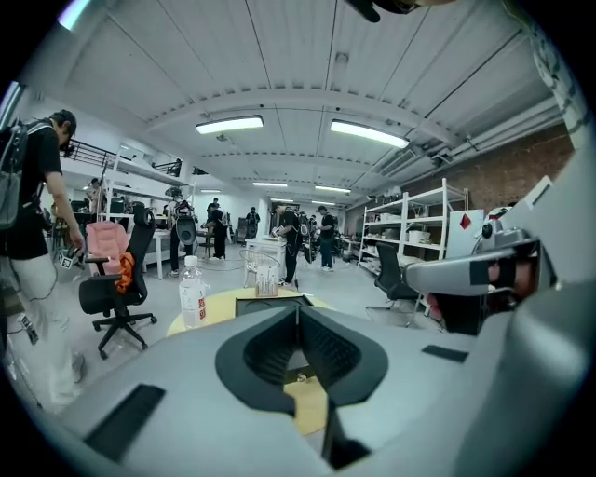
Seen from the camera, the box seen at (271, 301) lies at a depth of 17 inches.
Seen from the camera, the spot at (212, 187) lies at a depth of 178 inches.
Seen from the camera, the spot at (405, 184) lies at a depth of 124 inches.
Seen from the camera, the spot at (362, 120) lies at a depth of 69 inches.
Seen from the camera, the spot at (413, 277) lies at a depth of 4 inches.
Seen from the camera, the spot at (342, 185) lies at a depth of 182 inches.
